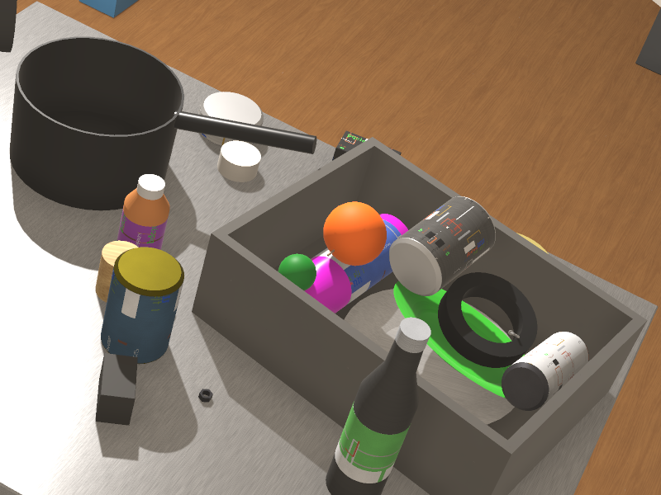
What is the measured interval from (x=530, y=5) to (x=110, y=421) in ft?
9.52

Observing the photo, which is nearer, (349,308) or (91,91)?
(349,308)

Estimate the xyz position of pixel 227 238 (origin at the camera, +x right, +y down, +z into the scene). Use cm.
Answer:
(-11.1, -0.9, 150.1)

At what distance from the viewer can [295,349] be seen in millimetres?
1495

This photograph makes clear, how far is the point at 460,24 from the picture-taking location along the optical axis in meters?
3.89

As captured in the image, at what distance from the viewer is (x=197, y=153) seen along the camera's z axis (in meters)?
1.80

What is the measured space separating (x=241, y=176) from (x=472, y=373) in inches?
17.05

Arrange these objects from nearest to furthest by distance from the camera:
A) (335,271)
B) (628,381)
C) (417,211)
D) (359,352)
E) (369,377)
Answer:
(369,377), (359,352), (335,271), (417,211), (628,381)

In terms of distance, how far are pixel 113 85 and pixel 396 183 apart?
0.39 metres

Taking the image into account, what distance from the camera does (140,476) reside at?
4.546ft

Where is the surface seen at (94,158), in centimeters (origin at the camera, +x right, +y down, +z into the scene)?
(-27.3, -10.3, 161.2)

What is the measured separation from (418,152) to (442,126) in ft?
0.48

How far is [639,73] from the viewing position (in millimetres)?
3920

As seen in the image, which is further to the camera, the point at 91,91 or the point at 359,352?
the point at 91,91

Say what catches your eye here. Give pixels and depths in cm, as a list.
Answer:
- bottle (380,417): 133.5 cm
- block (116,389): 140.8 cm

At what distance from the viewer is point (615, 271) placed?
3209 millimetres

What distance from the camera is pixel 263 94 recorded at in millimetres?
3399

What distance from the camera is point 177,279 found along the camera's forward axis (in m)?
1.45
